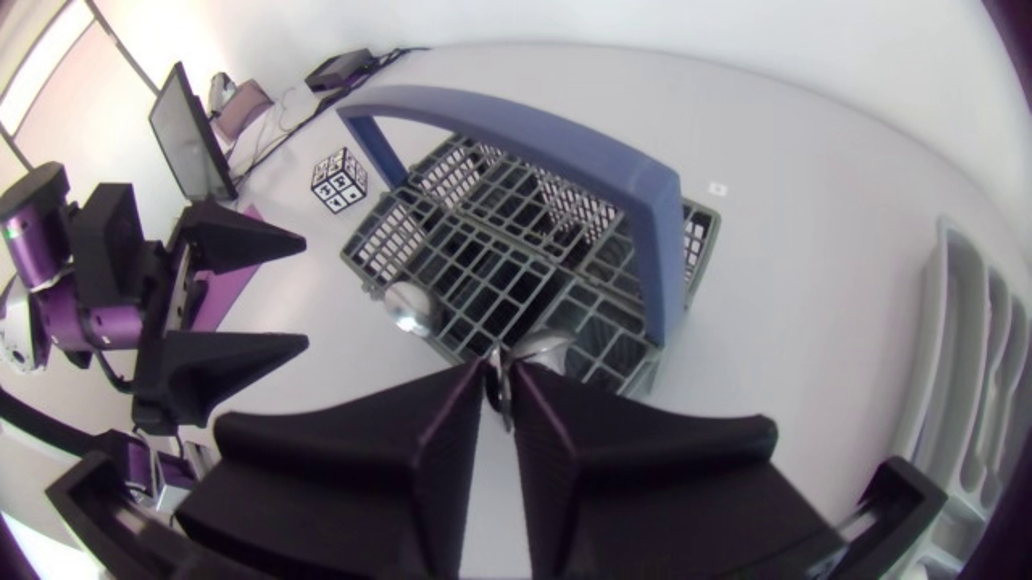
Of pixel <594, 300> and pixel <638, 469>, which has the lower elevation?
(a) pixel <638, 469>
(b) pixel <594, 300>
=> b
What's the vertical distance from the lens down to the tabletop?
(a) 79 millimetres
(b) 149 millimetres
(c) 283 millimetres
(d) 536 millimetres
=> c
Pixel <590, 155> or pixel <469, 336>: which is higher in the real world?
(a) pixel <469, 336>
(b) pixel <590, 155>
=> b
